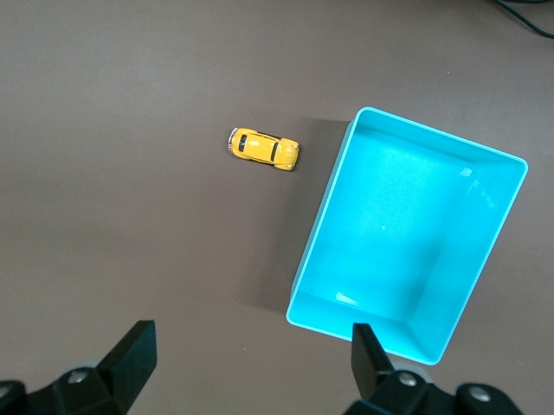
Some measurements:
<question>A crop window starts centred on the image; to bring it closer to the turquoise bin seen at (418, 199), should it slide right or left?</question>
<answer>right</answer>
<question>If the turquoise bin seen at (418, 199) swapped spots with whatever lies at the centre of the frame, would the turquoise bin seen at (418, 199) head left or right?</question>
<answer>left</answer>
